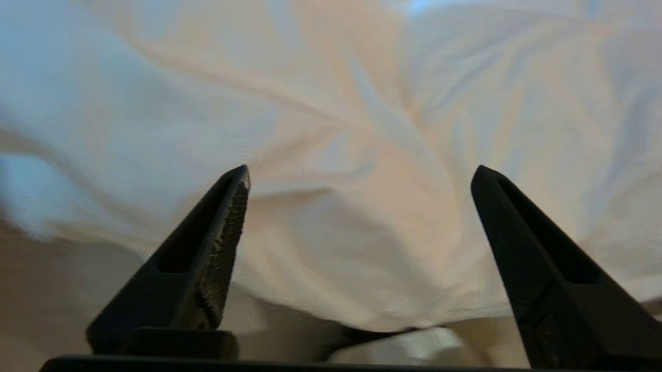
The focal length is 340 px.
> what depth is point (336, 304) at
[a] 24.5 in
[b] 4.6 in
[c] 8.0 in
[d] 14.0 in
d
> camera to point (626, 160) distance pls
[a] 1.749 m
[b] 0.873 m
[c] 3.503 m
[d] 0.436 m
d
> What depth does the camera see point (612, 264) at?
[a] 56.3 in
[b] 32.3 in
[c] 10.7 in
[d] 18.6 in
d
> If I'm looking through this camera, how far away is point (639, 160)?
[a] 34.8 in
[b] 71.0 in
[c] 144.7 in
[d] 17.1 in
d
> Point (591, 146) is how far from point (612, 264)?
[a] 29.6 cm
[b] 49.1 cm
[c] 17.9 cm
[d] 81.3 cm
c
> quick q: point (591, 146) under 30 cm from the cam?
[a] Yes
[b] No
b
